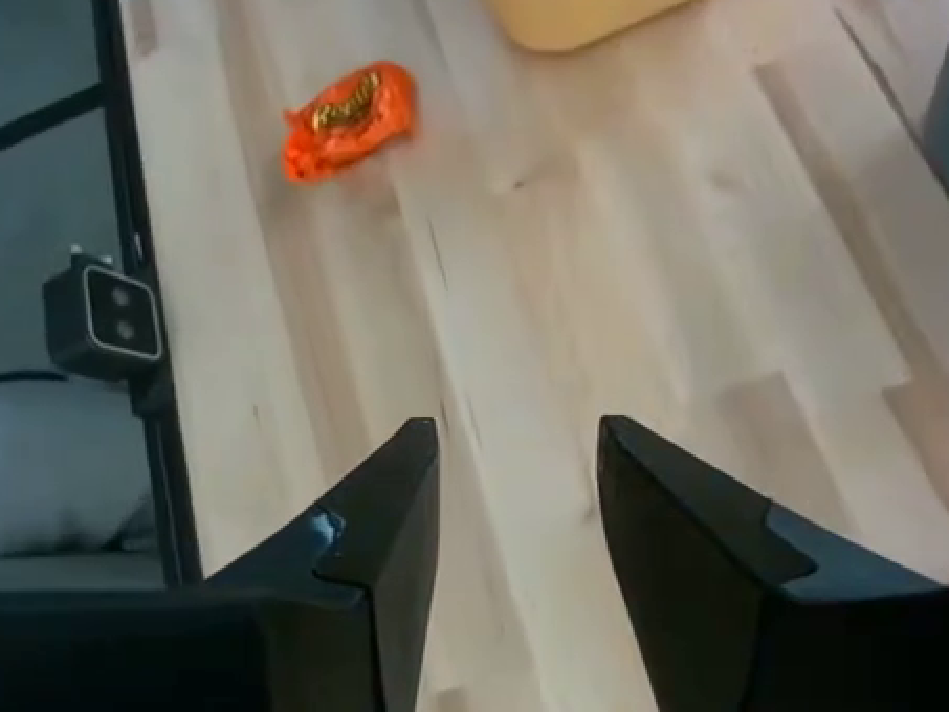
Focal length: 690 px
fingertip aim correction toward the orange candy bar located at column 359, row 114	2.6 in to the left, 1.6 in up
the yellow bin located at column 564, row 5 distance (gripper tips)	9.8 in
forward reach from fingertips to the orange candy bar located at column 359, row 114	10.4 in
